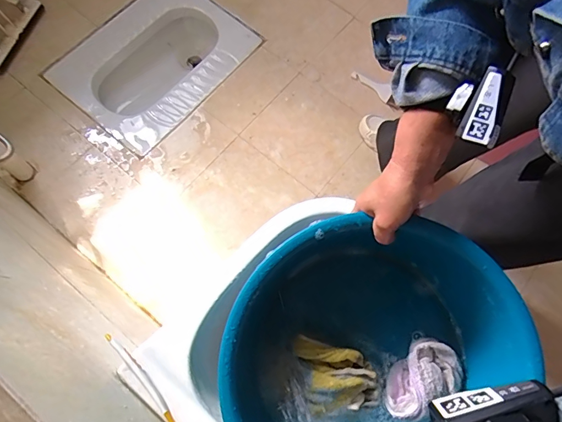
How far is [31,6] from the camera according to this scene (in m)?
1.272

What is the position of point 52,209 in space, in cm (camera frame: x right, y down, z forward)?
(-64.0, -0.6, 113.8)

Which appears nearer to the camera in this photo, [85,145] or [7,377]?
[7,377]

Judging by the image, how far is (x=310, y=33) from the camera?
1393mm

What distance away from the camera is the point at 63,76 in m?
1.271

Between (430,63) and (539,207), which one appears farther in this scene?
(539,207)

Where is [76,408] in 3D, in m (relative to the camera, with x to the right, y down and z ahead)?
(-0.165, 0.159, 0.333)

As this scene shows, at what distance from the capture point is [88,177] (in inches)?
46.65

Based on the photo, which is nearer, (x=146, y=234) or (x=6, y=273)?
(x=6, y=273)

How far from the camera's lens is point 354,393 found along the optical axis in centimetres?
51.6

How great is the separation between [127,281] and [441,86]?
3.125 ft

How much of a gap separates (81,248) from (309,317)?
0.806 meters

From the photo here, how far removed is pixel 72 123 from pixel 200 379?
103.0 centimetres

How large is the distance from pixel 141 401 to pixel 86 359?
0.251 feet

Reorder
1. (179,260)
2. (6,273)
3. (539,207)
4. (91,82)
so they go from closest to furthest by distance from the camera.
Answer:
(6,273) → (539,207) → (179,260) → (91,82)

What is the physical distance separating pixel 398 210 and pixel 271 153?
838mm

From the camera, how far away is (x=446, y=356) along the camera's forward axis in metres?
0.525

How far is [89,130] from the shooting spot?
122.8 centimetres

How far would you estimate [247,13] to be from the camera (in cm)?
139.5

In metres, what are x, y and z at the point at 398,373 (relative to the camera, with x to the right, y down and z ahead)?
(0.152, 0.210, 0.538)

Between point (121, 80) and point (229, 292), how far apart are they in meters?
1.076

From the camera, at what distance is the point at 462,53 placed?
0.376m

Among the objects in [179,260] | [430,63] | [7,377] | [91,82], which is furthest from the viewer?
[91,82]
